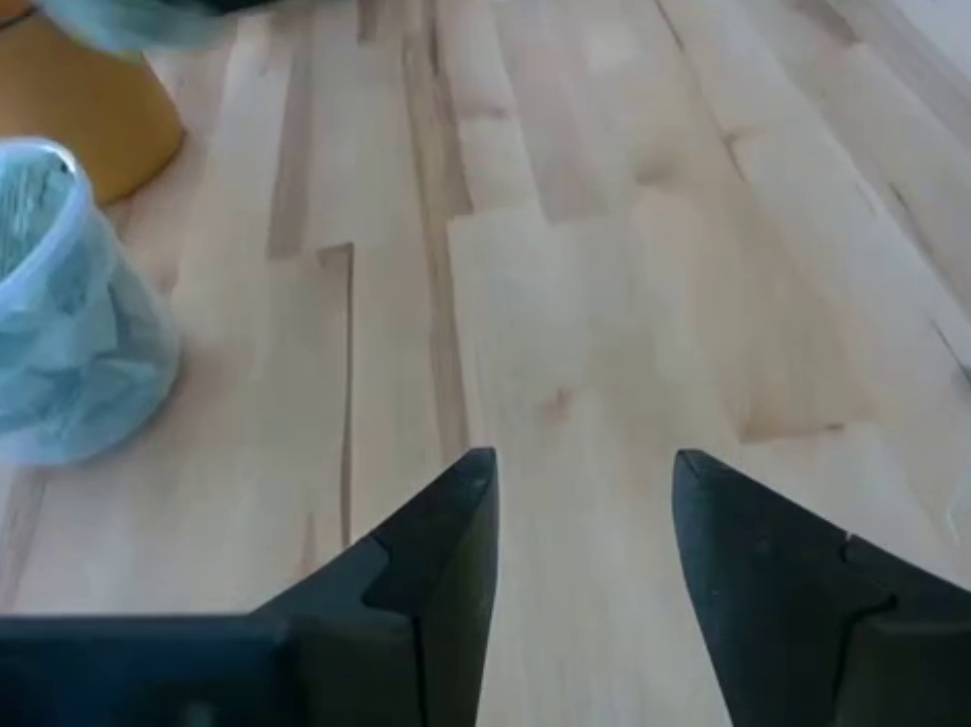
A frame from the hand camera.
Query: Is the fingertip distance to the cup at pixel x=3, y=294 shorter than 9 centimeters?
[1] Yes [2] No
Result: [2]
